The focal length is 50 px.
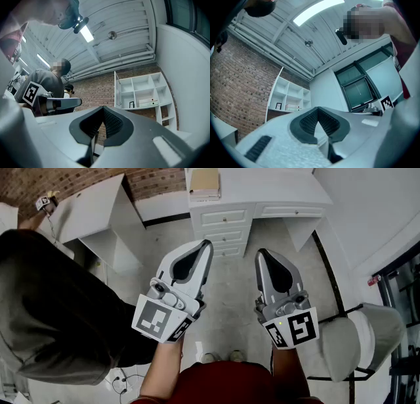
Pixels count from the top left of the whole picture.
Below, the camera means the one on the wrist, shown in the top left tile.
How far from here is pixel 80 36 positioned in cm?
103.9

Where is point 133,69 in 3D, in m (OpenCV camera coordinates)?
(0.905, -0.463, 1.542)

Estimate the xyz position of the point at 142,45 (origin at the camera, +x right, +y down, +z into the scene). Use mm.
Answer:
(1176, -1188, 1232)

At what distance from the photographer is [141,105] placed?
30.35 inches

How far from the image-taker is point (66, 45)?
1.350 m

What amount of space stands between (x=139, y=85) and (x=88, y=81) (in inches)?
71.30

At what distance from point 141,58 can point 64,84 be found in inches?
163.85

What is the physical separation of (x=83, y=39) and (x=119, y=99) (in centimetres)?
171.4

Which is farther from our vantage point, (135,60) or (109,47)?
(109,47)

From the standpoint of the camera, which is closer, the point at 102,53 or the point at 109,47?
the point at 109,47

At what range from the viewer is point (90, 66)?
2.195 m

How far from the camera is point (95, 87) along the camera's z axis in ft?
5.996

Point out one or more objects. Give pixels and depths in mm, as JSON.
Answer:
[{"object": "thin door", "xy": [115, 89], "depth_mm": 817}]

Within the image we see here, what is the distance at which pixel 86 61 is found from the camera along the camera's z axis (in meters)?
1.984

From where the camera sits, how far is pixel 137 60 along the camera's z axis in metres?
1.385

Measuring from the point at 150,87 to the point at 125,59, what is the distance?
39.99 inches

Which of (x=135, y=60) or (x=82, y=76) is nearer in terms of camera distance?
(x=135, y=60)

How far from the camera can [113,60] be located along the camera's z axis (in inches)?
57.25
